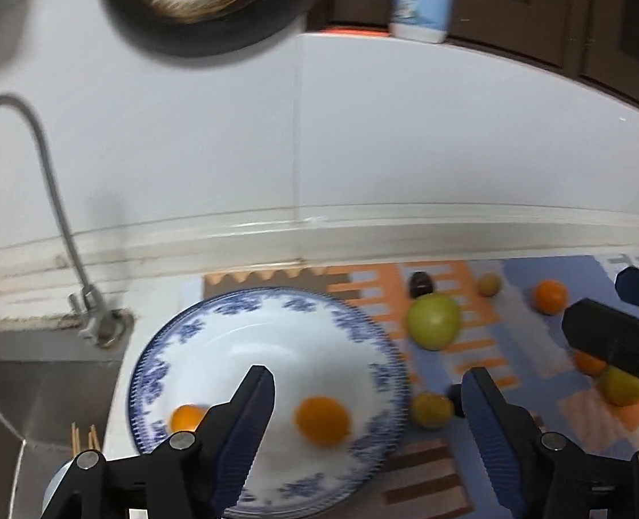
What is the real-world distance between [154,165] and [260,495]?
0.31m

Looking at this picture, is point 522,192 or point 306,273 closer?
point 306,273

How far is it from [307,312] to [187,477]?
0.25m

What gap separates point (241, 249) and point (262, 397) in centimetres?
29.3

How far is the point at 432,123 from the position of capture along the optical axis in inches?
13.34

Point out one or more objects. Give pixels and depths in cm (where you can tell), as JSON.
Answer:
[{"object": "yellow fruit", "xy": [430, 410], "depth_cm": 21.6}, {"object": "steel sink", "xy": [0, 408]}, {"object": "blue-and-white plate", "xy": [189, 345], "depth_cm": 28.3}, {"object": "green apple", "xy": [433, 321], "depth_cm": 26.7}]

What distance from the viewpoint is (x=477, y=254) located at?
41.1 centimetres

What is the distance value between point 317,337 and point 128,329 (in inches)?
7.87

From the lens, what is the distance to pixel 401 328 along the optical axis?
0.31 meters

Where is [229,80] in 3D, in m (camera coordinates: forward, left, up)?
(0.292, 0.089, 0.167)

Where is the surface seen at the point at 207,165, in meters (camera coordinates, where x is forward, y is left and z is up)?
(0.337, 0.115, 0.096)

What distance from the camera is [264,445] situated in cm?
21.3

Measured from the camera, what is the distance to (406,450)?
0.688ft

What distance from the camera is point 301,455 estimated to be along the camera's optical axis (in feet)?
0.67

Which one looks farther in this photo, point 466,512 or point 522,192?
point 522,192

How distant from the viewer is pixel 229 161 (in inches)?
13.32

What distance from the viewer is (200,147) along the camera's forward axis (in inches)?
12.79

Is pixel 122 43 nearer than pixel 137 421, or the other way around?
pixel 137 421
